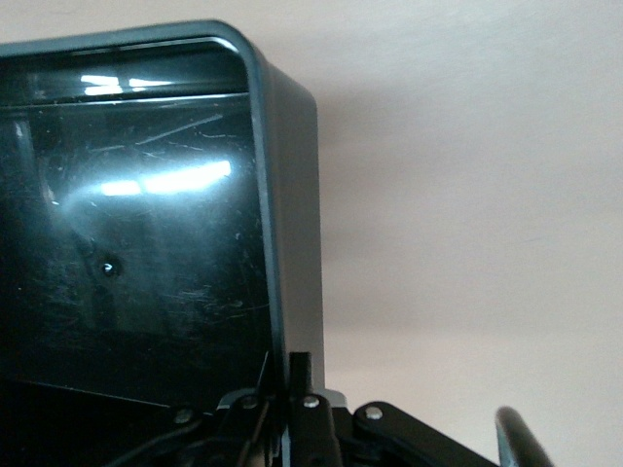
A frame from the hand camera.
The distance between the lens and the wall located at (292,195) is 13.6 cm.
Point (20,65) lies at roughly 14.6 cm from the camera.
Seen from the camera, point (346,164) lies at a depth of 30.9 cm.
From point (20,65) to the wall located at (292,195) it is 11.9 cm.
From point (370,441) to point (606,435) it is 41.7 cm.
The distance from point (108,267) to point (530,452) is 29.1 cm.
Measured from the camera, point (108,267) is 25.2 cm away.
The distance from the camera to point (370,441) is 10.3 cm.
